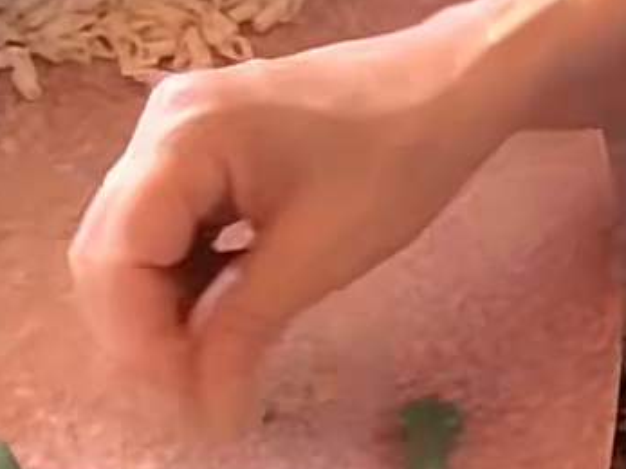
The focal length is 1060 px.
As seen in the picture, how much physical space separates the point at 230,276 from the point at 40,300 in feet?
0.397

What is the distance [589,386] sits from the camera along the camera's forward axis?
1.108 ft

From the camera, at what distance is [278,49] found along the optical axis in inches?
18.04

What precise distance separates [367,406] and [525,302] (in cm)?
6.9

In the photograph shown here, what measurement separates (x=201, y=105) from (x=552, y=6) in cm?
10.1

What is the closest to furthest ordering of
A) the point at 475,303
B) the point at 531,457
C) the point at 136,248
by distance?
the point at 136,248
the point at 531,457
the point at 475,303

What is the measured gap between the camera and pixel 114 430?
0.330 meters

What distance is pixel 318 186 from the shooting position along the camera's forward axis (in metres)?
0.260

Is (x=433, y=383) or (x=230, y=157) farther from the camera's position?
(x=433, y=383)

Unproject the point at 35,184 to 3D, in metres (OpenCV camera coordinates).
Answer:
(-0.106, -0.019, 0.405)

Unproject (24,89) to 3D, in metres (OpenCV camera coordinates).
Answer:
(-0.118, -0.059, 0.434)

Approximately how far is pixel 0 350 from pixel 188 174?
0.137m

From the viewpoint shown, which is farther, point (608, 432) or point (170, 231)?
point (608, 432)

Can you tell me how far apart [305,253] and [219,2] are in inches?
8.79

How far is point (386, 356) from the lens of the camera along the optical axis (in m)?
0.345

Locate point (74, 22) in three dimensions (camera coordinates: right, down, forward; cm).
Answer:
(-10.1, -9.0, 45.1)

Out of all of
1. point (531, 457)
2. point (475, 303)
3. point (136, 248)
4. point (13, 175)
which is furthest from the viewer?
point (13, 175)

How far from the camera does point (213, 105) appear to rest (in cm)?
25.0

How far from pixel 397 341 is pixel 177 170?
0.416 ft

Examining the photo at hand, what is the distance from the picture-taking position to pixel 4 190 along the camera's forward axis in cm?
40.3

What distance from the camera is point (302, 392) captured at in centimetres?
33.9

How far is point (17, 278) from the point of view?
375mm

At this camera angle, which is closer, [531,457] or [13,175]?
[531,457]
